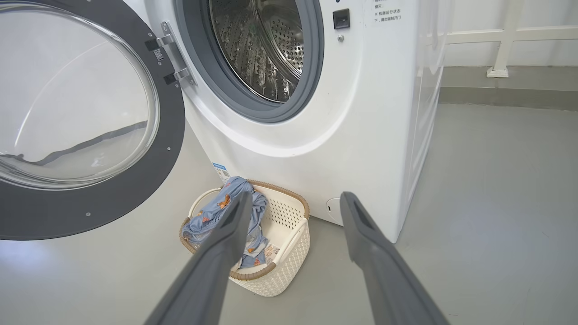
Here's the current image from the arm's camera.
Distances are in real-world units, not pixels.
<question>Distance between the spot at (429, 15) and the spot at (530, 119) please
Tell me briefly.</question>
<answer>Looks like 776 millimeters.</answer>
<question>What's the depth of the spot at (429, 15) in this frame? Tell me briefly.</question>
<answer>262 millimeters.</answer>
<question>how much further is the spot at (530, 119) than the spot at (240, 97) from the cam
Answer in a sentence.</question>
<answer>Depth difference is 184 millimeters.</answer>
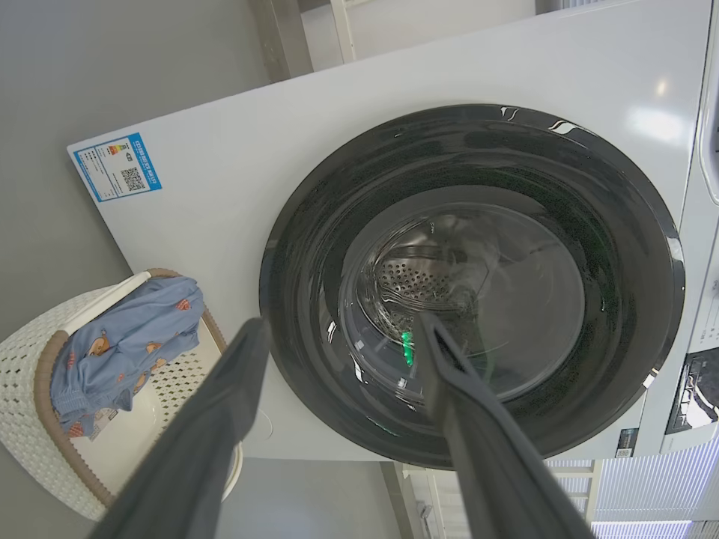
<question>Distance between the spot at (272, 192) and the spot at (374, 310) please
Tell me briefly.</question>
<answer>Looks like 217 millimeters.</answer>
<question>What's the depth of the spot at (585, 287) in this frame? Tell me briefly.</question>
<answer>423 millimeters.</answer>
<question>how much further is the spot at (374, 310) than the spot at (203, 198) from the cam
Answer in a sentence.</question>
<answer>Depth difference is 97 millimeters.</answer>
